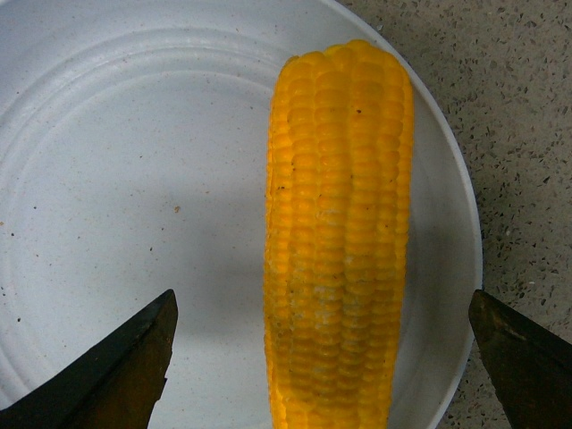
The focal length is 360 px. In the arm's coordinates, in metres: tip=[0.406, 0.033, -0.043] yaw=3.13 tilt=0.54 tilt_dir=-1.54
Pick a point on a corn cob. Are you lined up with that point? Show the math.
Corn cob: at (339, 232)
Spot straight below the gripper: (313, 296)
Gap right in the picture ≈ 0.007 m
Gap up in the picture ≈ 0.018 m
Picture right, in the arm's axes = (cos(yaw), sin(yaw)) = (cos(3.13), sin(3.13)) = (-1.000, 0.012)
Picture up, in the arm's axes = (-sin(yaw), cos(yaw)) = (-0.012, -1.000)
Move = gap right × picture right + gap up × picture up = 0.007 × (-1.000, 0.012) + 0.018 × (-0.012, -1.000) = (-0.007, -0.018) m
Target = tip + move = (0.406, 0.033) + (-0.007, -0.018) = (0.399, 0.015) m
Distance to move = √((-0.007)² + (-0.018)²) = 0.019 m
Lined up (within 0.02 m)? 0.019 < 0.02, so yes
